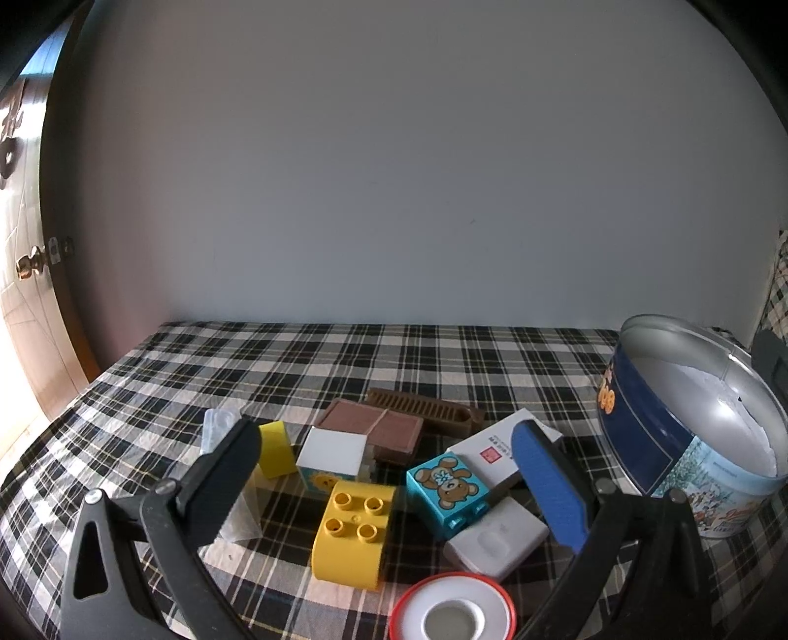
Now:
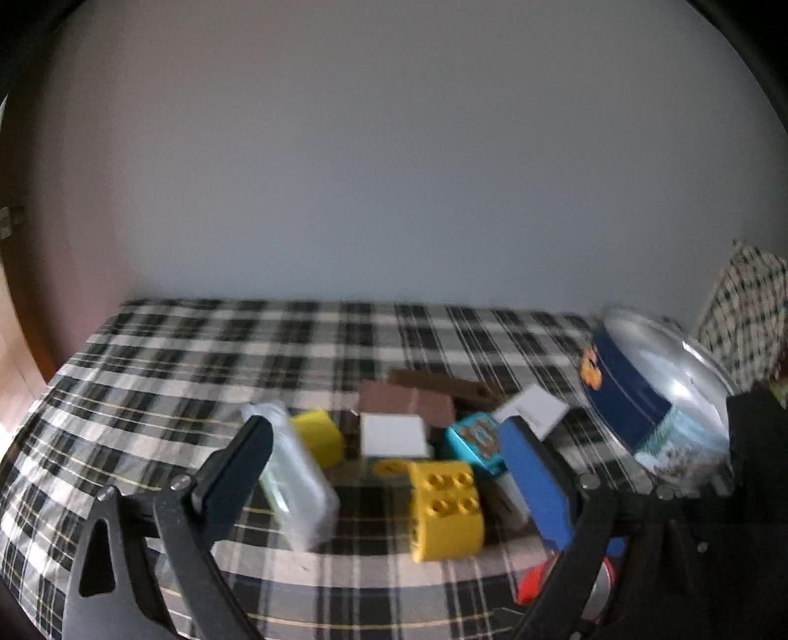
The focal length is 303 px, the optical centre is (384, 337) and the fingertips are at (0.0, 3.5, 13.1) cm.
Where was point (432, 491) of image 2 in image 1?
[338, 510]
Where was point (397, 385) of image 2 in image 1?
[369, 405]
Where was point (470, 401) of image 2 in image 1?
[445, 425]
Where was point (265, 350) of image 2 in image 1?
[267, 368]
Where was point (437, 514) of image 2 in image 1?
[331, 533]
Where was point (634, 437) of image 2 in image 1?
[648, 476]
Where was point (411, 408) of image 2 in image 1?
[372, 428]
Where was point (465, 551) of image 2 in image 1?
[360, 581]
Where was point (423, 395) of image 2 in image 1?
[390, 416]
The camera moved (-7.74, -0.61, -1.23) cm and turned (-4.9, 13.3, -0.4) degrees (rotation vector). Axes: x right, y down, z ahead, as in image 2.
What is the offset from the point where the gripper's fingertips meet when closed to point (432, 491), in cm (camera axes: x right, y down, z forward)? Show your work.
Same point in image 1: (338, 510)
Lens distortion: noticeable, but triangulation still works here
Without the rotation = (338, 510) rotated by (4.9, -13.3, 0.4) degrees = (265, 486)
Disparity in x = 265 - 432 = -167 px
Pixels from centre = 265 - 384 = -119 px
Depth = (focal length * move right - pixels from centre * move ahead) / disparity = (303 * (-7.74) - (-119) * (-1.23)) / (-167) = (-2345.22 - 146.37) / (-167) = -2491.59 / (-167) = 14.9 cm
Right of the camera ~ 2.6 cm
Down from the camera ~ 8.4 cm
Offset = (right, down, depth) - fingertips = (2.6, 8.4, 14.9) - (0.0, 3.5, 13.1) = (2.6, 4.9, 1.8) cm
Between the fingers? no
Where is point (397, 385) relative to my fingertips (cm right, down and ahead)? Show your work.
Same point in image 1: (369, 405)
Lens distortion: small
Without the rotation = (369, 405) rotated by (4.9, -13.3, 0.4) degrees = (297, 380)
Disparity in x = 297 - 397 = -100 px
Pixels from centre = 297 - 384 = -87 px
Depth = (focal length * move right - pixels from centre * move ahead) / disparity = (303 * (-7.74) - (-87) * (-1.23)) / (-100) = (-2345.22 - 107.01) / (-100) = -2452.23 / (-100) = 24.5 cm
Right of the camera = (x - centre x) * depth / focal length = (397 - 384) * 24.5 / 303 = 1.1 cm
Down from the camera = (y - centre y) * depth / focal length = (385 - 337) * 24.5 / 303 = 3.9 cm
Offset = (right, down, depth) - fingertips = (1.1, 3.9, 24.5) - (0.0, 3.5, 13.1) = (1.1, 0.4, 11.4) cm
Between the fingers? no
